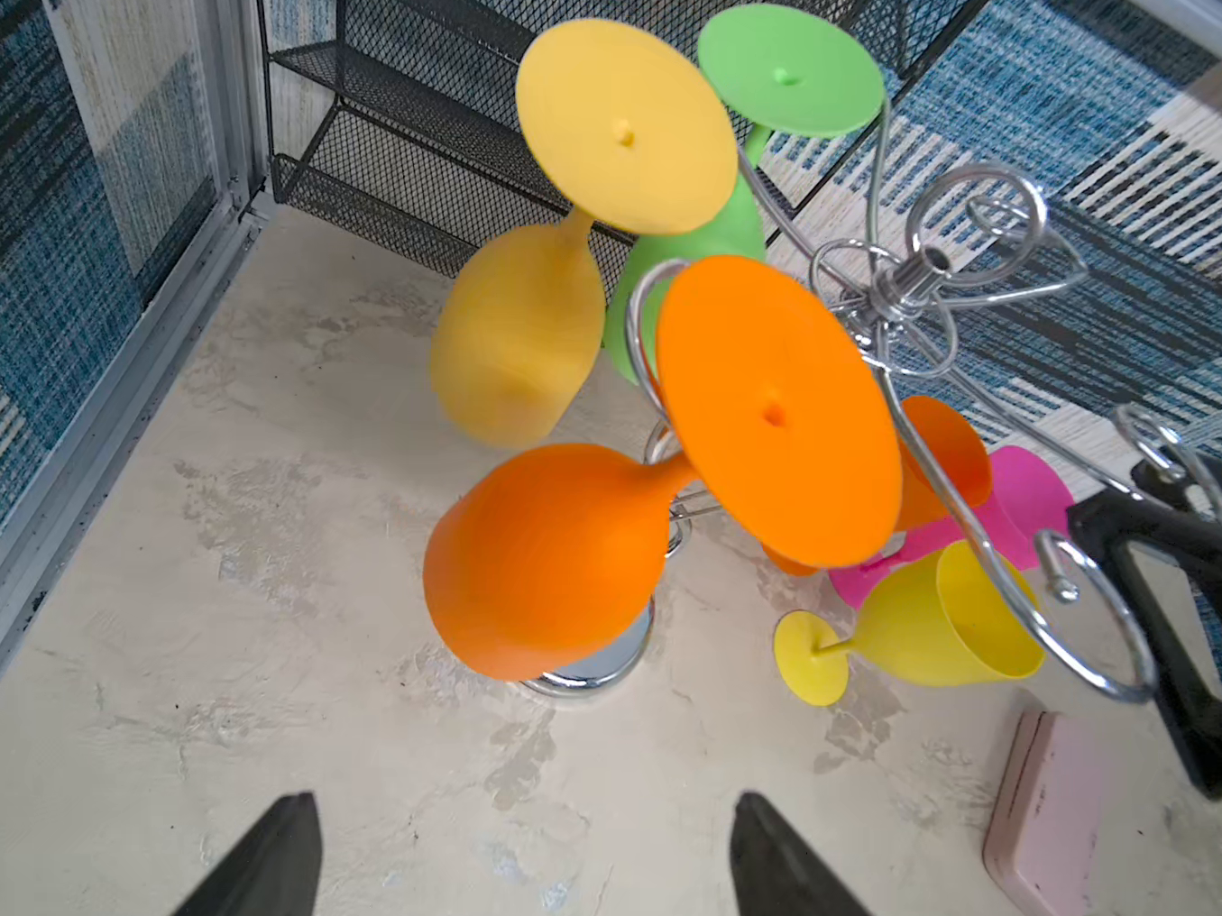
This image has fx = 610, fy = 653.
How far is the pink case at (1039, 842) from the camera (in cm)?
49.2
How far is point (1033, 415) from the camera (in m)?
0.636
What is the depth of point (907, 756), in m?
0.518
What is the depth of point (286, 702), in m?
0.395
